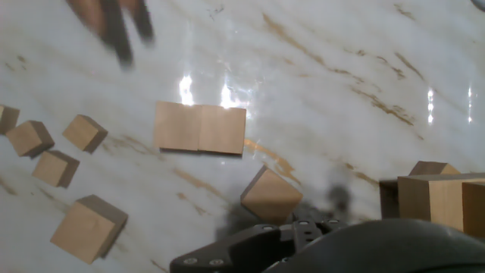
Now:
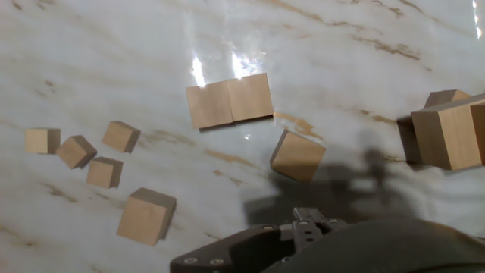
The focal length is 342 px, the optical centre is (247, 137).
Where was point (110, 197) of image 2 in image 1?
[55, 197]
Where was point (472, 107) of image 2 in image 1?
[464, 184]
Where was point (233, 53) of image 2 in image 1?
[226, 75]
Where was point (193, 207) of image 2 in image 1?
[145, 228]
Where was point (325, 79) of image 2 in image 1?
[316, 123]
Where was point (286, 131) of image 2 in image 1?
[265, 168]
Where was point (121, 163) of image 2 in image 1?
[77, 162]
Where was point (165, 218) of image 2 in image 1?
[111, 234]
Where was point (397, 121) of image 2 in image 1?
[380, 183]
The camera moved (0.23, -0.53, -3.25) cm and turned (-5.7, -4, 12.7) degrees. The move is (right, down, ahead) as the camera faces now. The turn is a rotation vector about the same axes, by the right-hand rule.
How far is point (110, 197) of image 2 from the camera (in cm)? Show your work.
In image 1: (55, 197)
Lens distortion: small
Without the rotation = (55, 197) rotated by (5.7, 4, -12.7) degrees = (101, 197)
Parallax in x = 101 - 110 = -9 px, too small to triangulate
Depth ≈ 46.0 cm
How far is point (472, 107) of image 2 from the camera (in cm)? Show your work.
In image 1: (464, 184)
Lens distortion: small
Without the rotation = (464, 184) rotated by (5.7, 4, -12.7) degrees = (500, 98)
Parallax in x = 500 - 472 = 28 px
Pixels from centre = 500 - 247 = 253 px
Depth = (focal length * move right - pixels from centre * move ahead) / parallax = (342 * 0.23 - 253 * (-3.25)) / 28 = (78.66 - (-822.25)) / 28 = 900.91 / 28 = 32.2 cm
